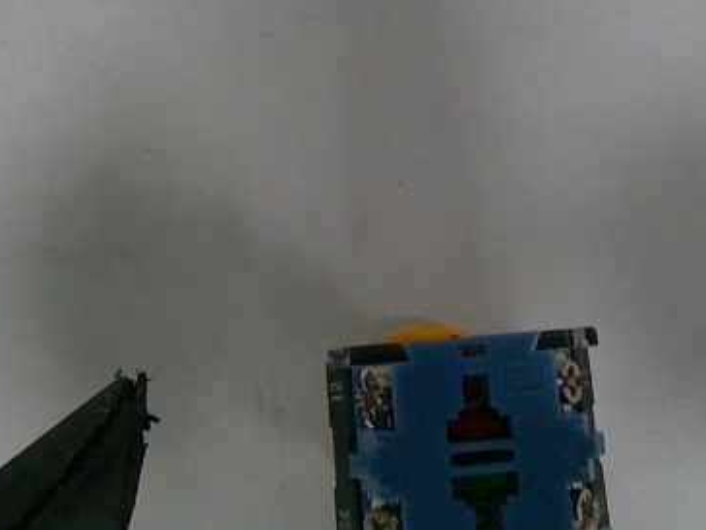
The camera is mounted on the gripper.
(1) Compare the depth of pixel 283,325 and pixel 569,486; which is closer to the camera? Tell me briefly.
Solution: Going with pixel 569,486.
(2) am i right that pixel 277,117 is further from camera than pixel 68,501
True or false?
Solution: true
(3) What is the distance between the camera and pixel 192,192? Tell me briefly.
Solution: I'd say 17.5 cm.
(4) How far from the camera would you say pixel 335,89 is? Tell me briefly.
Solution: 17.9 cm or so.
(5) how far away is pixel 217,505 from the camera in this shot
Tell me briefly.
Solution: It's about 16.6 cm away.
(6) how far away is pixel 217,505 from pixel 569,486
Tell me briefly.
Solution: Around 9.3 cm.
